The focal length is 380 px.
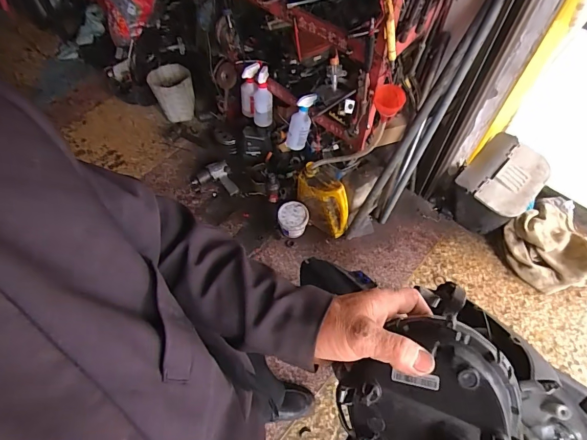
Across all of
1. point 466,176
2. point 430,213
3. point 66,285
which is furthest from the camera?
point 430,213

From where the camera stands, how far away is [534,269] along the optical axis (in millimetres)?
1447

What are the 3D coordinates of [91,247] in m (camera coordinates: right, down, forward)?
(-0.118, 0.016, 0.220)

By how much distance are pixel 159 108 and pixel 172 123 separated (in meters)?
0.10

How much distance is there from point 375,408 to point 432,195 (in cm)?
147.0

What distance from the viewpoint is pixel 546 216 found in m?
1.47

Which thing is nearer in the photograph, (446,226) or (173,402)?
(173,402)

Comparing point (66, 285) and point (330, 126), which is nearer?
point (66, 285)

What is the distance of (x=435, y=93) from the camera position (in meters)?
1.18

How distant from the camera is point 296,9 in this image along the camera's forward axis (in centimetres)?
107.1

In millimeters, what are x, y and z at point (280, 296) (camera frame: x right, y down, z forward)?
(-11, 66, 326)

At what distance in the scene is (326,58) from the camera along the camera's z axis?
4.317 ft

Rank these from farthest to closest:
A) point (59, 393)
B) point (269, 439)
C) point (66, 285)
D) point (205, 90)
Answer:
point (205, 90), point (269, 439), point (66, 285), point (59, 393)

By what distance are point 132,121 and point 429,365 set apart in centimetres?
200.8

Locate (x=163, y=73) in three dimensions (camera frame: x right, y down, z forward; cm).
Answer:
(-61.5, -69.5, 179.4)

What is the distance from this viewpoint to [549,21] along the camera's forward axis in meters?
1.02

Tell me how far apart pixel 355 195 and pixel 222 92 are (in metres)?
0.72

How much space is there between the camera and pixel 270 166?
5.572 feet

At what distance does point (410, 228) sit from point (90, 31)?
78.63 inches

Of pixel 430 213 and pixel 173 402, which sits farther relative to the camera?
pixel 430 213

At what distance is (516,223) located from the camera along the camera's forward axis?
1.46 m

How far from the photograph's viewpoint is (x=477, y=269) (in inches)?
59.62

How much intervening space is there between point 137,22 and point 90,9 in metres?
0.45
